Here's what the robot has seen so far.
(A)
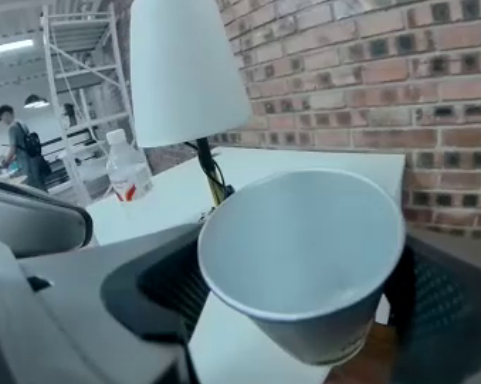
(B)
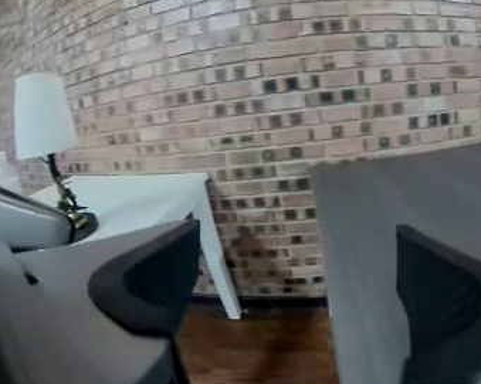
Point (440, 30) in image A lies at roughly 0.228 metres from the camera.
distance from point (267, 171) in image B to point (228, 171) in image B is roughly 0.144 metres
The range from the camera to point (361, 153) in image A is 0.536 metres.
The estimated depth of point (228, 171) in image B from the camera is 0.814 metres.
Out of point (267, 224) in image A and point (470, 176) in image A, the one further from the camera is point (470, 176) in image A.
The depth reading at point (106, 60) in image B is 0.757 metres.
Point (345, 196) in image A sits 0.086 metres from the camera.
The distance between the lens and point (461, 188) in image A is 0.375 metres.
